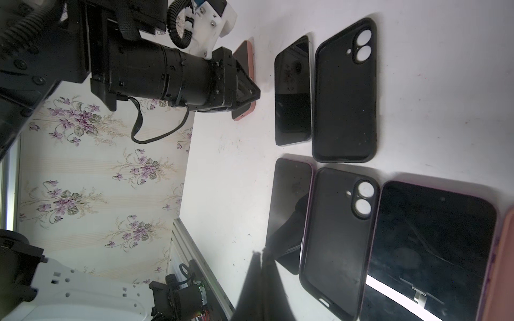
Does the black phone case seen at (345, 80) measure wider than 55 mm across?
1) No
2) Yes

2)

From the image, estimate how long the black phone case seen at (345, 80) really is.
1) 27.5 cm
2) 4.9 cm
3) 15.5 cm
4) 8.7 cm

3)

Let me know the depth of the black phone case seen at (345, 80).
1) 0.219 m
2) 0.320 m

1)

